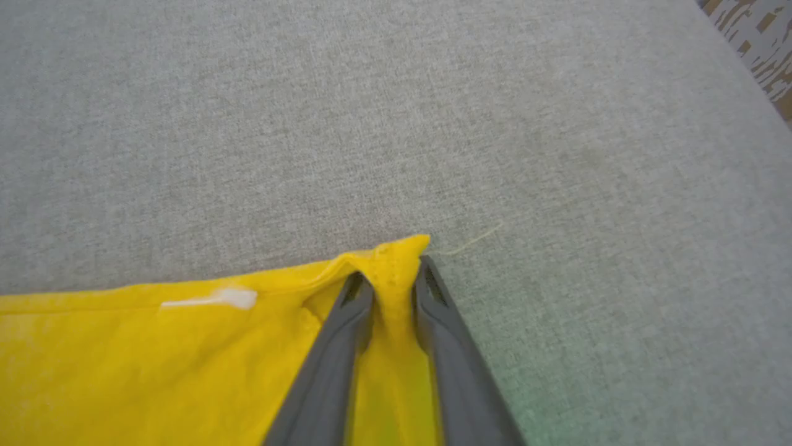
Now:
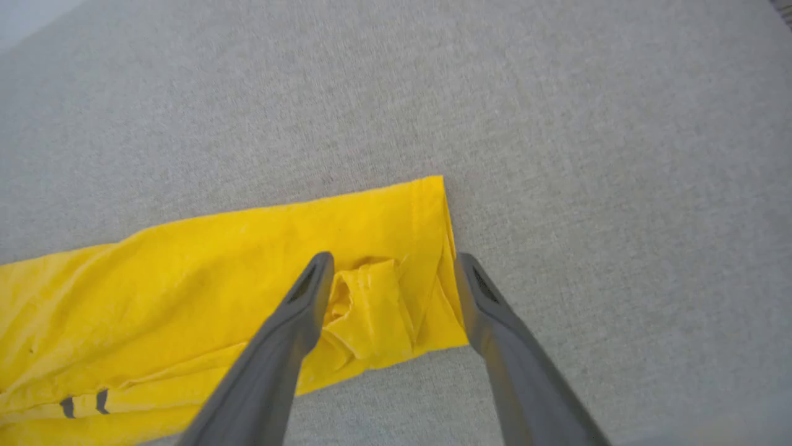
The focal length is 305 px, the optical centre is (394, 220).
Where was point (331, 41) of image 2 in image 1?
[230, 224]
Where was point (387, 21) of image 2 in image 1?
[336, 197]
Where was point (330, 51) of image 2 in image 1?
[225, 245]
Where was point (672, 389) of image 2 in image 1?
out of view
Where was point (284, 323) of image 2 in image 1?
on the gripper
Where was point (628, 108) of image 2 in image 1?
[720, 398]
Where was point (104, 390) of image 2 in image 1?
out of view
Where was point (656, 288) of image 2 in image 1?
out of view
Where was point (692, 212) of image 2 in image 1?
out of view
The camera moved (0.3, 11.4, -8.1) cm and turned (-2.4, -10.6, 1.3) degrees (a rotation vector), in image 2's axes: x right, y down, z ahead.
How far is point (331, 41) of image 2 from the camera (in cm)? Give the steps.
Same point in image 1: (230, 224)
Lens distortion: small
Corrected for the turn = (230, 224) rotated by (2.4, 10.6, -1.3) degrees = (297, 214)
Parallax in y = 214 - 41 = 173 px
Pixels from centre = 214 - 220 = -6 px
Depth = (focal length * move down - pixels from centre * move ahead) / parallax = (305 * 11.4 - (-6) * (-8.1)) / 173 = (3477 - 48.6) / 173 = 3428.4 / 173 = 19.8 cm
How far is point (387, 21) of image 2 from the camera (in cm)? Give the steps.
Same point in image 1: (336, 197)
Lens distortion: small
Corrected for the turn = (336, 197) rotated by (2.4, 10.6, -1.3) degrees = (392, 185)
Parallax in y = 185 - 21 = 164 px
Pixels from centre = 185 - 220 = -35 px
Depth = (focal length * move down - pixels from centre * move ahead) / parallax = (305 * 11.4 - (-35) * (-8.1)) / 164 = (3477 - 283.5) / 164 = 3193.5 / 164 = 19.5 cm
